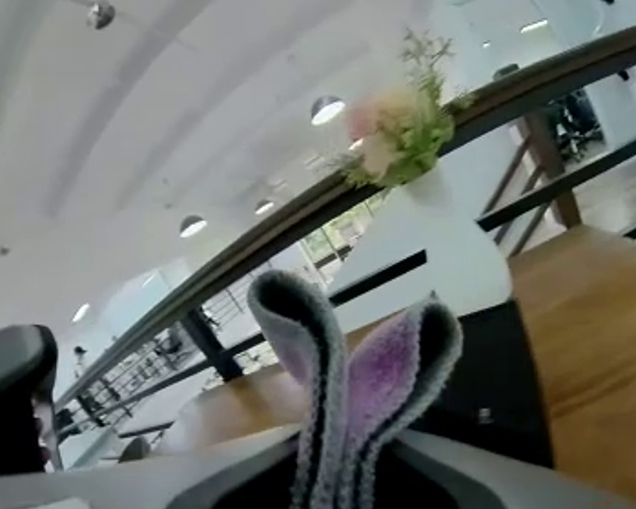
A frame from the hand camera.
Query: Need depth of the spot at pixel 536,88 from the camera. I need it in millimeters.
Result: 405 millimeters
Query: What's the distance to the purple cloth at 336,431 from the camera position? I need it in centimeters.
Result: 7.3 centimeters
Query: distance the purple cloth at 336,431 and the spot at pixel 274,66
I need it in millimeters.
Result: 4998 millimeters
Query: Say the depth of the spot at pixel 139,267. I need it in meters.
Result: 5.894 meters
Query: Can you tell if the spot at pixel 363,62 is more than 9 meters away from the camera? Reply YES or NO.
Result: NO
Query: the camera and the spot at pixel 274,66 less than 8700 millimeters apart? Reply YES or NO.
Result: YES
